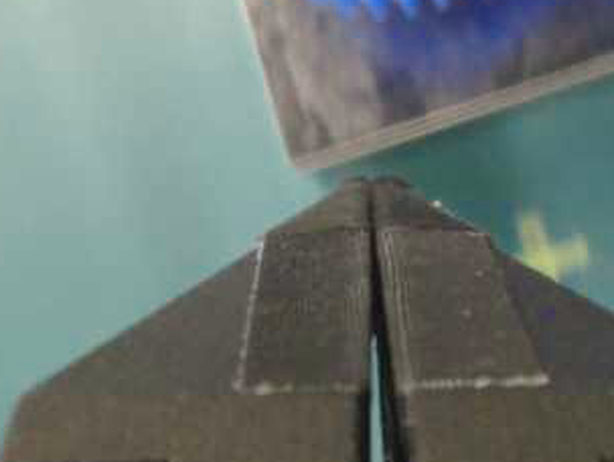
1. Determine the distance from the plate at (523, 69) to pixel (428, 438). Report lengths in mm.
about 205 mm
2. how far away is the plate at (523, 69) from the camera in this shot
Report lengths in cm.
about 28.7 cm
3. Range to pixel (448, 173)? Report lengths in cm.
about 31.4 cm
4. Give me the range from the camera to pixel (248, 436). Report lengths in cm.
about 8.6 cm
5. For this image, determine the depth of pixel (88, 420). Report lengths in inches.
about 3.5 in
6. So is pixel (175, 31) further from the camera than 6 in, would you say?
yes
